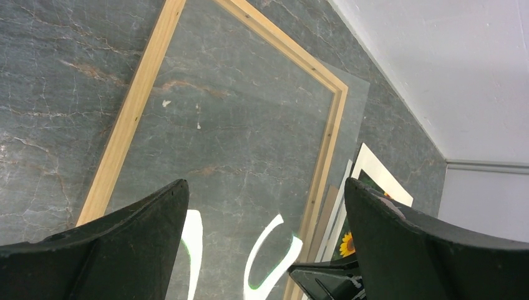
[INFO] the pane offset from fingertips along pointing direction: 0.17m
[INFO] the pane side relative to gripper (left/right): Left
